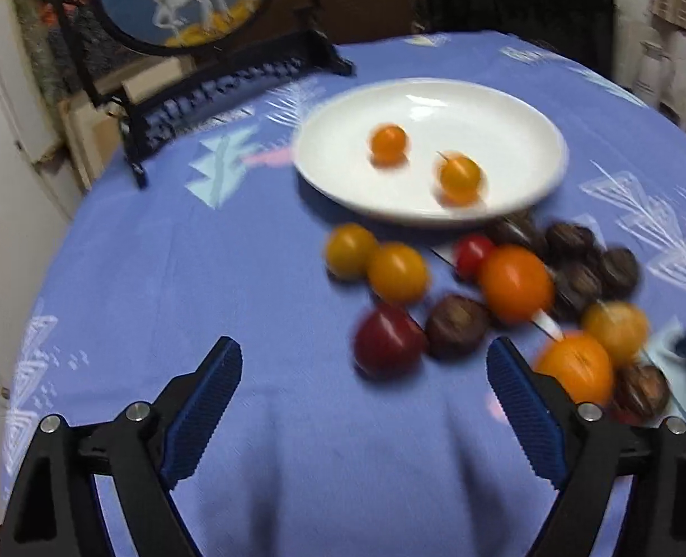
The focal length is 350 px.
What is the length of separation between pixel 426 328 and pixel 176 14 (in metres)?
0.508

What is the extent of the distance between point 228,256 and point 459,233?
0.186 m

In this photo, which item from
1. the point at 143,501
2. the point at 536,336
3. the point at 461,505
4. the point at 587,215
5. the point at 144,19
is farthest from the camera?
the point at 144,19

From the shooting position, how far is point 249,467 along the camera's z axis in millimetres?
167

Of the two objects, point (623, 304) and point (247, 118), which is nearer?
point (623, 304)

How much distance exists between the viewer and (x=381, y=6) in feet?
3.102

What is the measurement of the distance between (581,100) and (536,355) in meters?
0.405

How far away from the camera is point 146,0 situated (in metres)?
0.293

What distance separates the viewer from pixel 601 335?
14.7cm

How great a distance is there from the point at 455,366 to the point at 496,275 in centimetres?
5.7

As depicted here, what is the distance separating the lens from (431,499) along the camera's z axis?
14.2 cm

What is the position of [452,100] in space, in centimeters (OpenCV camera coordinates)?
(13.0, -21.0, 35.5)

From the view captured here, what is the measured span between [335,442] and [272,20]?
4.231 ft

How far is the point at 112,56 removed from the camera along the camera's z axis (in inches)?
34.32

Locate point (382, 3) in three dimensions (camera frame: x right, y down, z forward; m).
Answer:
(0.127, -0.982, 0.936)

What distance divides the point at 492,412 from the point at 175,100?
53.3 cm

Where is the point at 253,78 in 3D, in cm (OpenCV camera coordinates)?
(-15.1, -32.2, 47.8)

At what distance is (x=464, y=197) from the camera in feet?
0.785

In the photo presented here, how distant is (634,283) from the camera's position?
0.169 meters

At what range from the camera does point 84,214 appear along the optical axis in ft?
1.247

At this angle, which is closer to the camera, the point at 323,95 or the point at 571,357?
the point at 571,357

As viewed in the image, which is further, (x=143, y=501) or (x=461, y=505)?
(x=461, y=505)

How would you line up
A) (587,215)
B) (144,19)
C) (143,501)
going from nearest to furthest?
(143,501) < (587,215) < (144,19)
